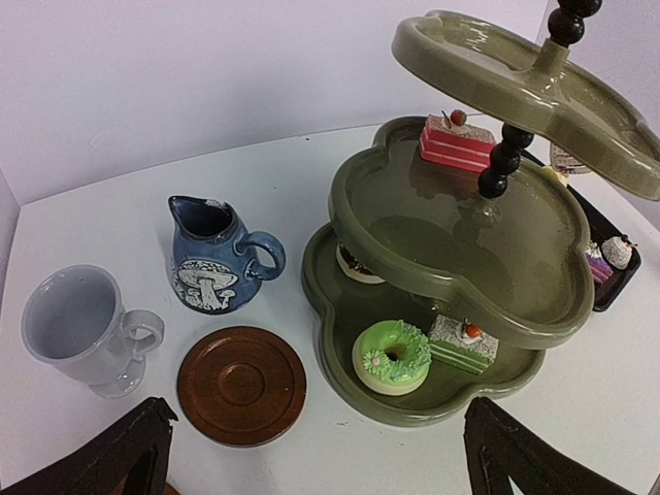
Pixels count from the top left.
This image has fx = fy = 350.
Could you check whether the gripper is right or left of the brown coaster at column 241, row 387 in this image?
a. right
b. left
a

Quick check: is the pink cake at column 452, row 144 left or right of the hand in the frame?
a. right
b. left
a

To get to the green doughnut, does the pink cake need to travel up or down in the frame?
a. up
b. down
b

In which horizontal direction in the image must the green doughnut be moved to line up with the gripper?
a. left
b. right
a

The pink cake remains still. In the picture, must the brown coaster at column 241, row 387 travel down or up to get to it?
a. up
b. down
a

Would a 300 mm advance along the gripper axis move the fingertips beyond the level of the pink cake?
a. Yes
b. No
a

